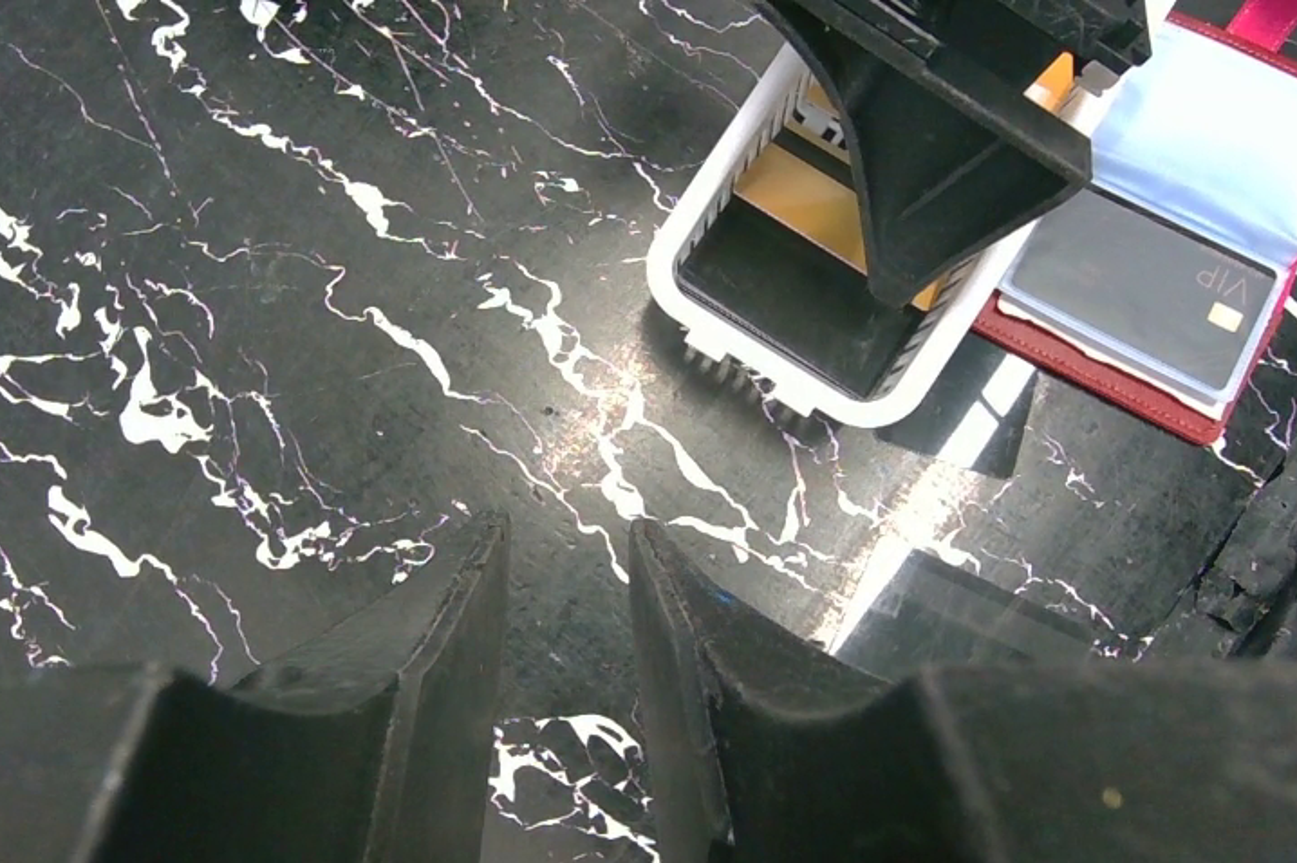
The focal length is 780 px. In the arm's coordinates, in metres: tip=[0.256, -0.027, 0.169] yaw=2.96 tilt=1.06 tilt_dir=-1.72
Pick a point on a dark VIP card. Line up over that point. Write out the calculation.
Dark VIP card: at (1135, 287)
Going straight down, the gripper lands at: (589, 558)
Gap right in the image ~ 0.207 m
Gap up in the image ~ 0.101 m
Image right, in the arm's axes = (cos(yaw), sin(yaw)) = (cos(2.96), sin(2.96)) = (-0.984, 0.181)
Image up, in the arm's axes = (-sin(yaw), cos(yaw)) = (-0.181, -0.984)
Move = gap right * image right + gap up * image up = 0.207 * (-0.984, 0.181) + 0.101 * (-0.181, -0.984) = (-0.222, -0.062) m
Goal = tip + move = (0.256, -0.027) + (-0.222, -0.062) = (0.034, -0.089) m
Length of the move = sqrt((-0.222)**2 + (-0.062)**2) = 0.230 m
Already lined up (within 0.02 m)? 0.230 >= 0.02, so no
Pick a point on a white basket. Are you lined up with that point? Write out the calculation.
White basket: at (716, 338)
Going straight down, the gripper lands at: (589, 558)
Gap right in the image ~ 0.045 m
Gap up in the image ~ 0.073 m
Image right, in the arm's axes = (cos(yaw), sin(yaw)) = (cos(2.96), sin(2.96)) = (-0.984, 0.181)
Image up, in the arm's axes = (-sin(yaw), cos(yaw)) = (-0.181, -0.984)
Move = gap right * image right + gap up * image up = 0.045 * (-0.984, 0.181) + 0.073 * (-0.181, -0.984) = (-0.057, -0.064) m
Goal = tip + move = (0.256, -0.027) + (-0.057, -0.064) = (0.199, -0.091) m
Length of the move = sqrt((-0.057)**2 + (-0.064)**2) = 0.086 m
Lined up (within 0.02 m)? 0.086 >= 0.02, so no
